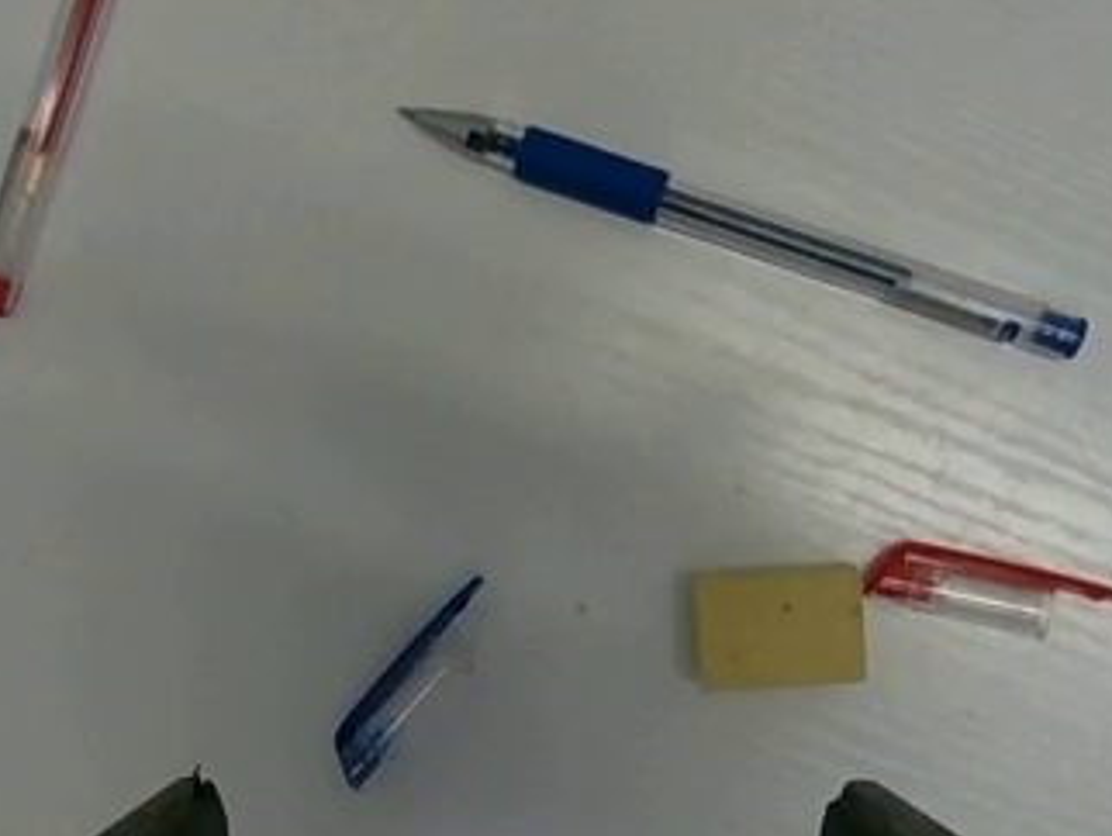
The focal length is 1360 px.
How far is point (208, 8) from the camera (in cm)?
27.0
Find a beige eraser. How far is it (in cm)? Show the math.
Position in the image: (782, 627)
Edges: (697, 632), (862, 622)
Size in the image = √((862 - 697)² + (632 - 622)²) = 165 px
True size ≈ 3.2 cm
Distance = focal length × true size / size in the image = 1360 × 3.2 / 165 = 26.4 cm
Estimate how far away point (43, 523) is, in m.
0.287
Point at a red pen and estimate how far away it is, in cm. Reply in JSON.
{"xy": [84, 25], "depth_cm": 27.1}
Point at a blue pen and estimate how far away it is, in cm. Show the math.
Position in the image: (543, 160)
Edges: (406, 111), (1081, 345)
Size in the image = √((1081 - 406)² + (345 - 111)²) = 714 px
True size ≈ 13.8 cm
Distance = focal length × true size / size in the image = 1360 × 13.8 / 714 = 26.3 cm
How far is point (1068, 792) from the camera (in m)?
0.272
